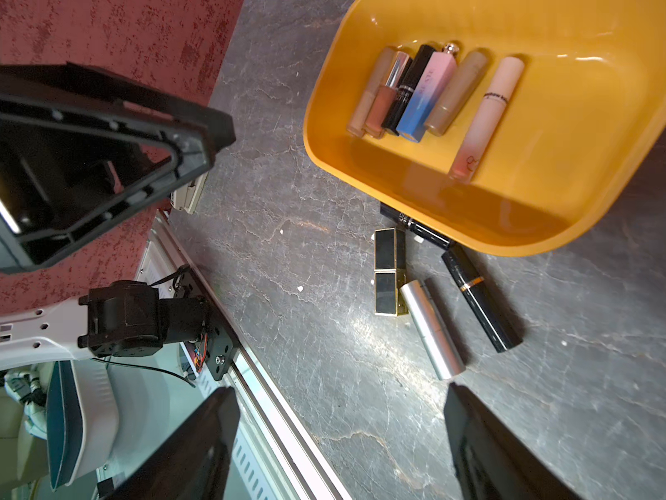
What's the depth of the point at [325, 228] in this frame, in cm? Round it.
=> Around 34 cm.
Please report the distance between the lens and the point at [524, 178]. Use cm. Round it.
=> Around 21 cm.
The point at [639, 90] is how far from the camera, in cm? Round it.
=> Around 18 cm.
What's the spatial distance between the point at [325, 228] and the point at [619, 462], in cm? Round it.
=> Around 29 cm.
